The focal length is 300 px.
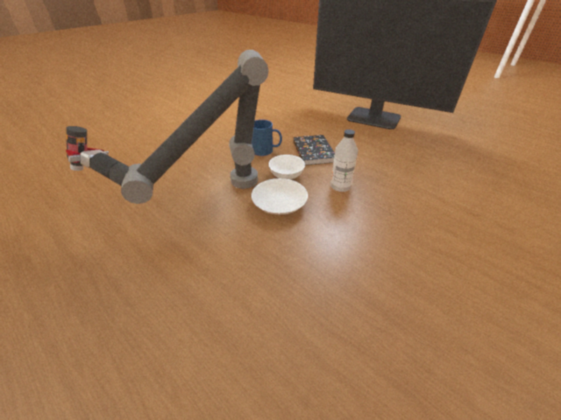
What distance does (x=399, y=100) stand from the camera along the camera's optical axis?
1.279m

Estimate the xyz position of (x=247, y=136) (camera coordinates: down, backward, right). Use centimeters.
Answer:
(-21.2, -87.0, -9.5)

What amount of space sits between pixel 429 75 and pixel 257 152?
743mm

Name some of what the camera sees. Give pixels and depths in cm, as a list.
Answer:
- monitor [398, 52]: 118.1 cm
- bottle [76, 143]: 76.9 cm
- mug [264, 137]: 107.5 cm
- bowl [287, 166]: 104.8 cm

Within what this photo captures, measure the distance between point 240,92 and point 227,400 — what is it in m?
0.673

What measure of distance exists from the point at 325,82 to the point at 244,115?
2.336 ft

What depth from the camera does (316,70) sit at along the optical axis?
136.9cm

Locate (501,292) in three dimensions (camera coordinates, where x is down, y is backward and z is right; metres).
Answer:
(0.185, -0.669, 0.494)

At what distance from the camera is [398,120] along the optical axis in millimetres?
1342

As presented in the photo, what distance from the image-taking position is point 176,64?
2.060 meters

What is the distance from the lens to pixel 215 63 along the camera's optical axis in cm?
207.7

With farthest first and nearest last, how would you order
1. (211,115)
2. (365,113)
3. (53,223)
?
(365,113), (53,223), (211,115)

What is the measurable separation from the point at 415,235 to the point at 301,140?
22.73 inches

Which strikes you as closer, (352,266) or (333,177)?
(352,266)

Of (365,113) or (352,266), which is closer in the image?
(352,266)

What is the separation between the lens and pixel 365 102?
1527 millimetres

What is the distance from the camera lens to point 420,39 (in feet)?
3.686

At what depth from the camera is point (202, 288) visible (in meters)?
0.677
